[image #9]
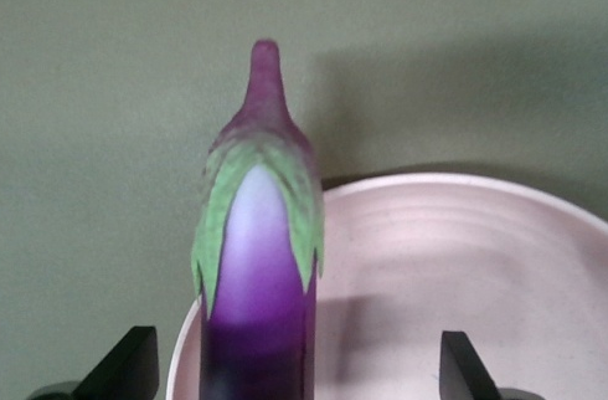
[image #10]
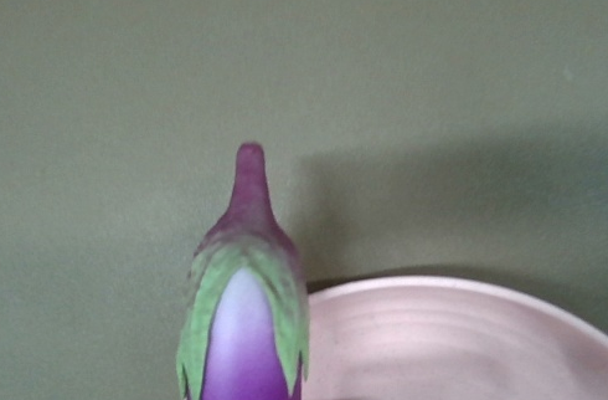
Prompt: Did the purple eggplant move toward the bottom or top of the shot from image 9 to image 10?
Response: bottom

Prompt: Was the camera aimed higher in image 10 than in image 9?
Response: yes

